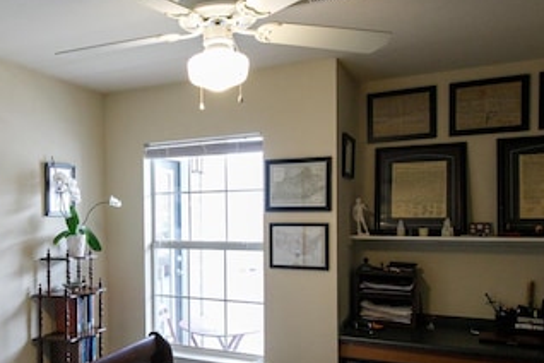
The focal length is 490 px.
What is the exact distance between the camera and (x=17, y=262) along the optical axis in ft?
9.02

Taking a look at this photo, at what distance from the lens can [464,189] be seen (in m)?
3.59

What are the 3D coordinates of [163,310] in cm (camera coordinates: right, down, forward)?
(-83, 99, 363)

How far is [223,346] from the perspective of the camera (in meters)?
3.49

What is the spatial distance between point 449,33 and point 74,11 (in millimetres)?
1892

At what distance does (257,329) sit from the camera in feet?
11.3

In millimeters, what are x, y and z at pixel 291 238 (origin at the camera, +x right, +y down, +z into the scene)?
(103, 372, 3212)

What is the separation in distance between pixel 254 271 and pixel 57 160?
5.09 feet

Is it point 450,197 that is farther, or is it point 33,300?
point 450,197

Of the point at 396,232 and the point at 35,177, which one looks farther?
the point at 396,232

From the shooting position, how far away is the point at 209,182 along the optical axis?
143 inches

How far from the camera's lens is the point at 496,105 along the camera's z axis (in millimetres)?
3567

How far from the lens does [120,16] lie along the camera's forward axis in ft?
7.44

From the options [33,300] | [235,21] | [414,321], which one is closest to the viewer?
[235,21]

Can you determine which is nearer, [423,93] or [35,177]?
[35,177]

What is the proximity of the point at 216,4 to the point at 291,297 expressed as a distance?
2.04m

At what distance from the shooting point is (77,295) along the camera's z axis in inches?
113

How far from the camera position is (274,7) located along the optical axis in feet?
5.48

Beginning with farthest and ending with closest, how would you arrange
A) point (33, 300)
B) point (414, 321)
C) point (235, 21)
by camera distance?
point (414, 321)
point (33, 300)
point (235, 21)

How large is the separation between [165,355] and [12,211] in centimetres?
126

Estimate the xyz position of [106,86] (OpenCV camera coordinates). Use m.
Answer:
(-1.19, -0.68, 3.45)

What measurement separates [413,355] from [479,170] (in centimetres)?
131

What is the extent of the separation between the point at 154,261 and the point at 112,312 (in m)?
0.52
